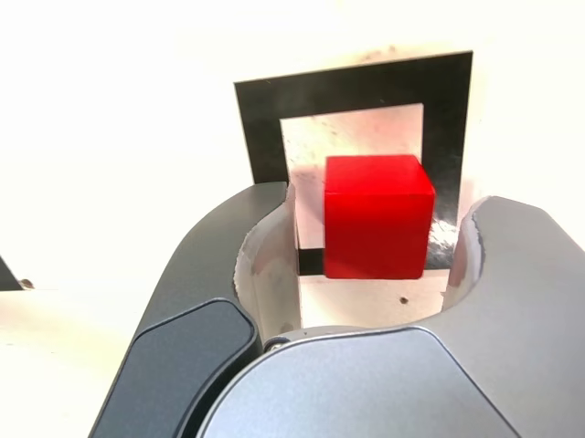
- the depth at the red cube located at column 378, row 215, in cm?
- The red cube located at column 378, row 215 appears at a camera distance of 12.4 centimetres.
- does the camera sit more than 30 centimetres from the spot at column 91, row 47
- no
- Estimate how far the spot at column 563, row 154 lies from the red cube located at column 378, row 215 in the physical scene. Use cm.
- Going straight from the red cube located at column 378, row 215 to the spot at column 563, row 154 covers 8.9 centimetres.
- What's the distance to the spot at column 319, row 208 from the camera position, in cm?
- The depth of the spot at column 319, row 208 is 17.2 centimetres.
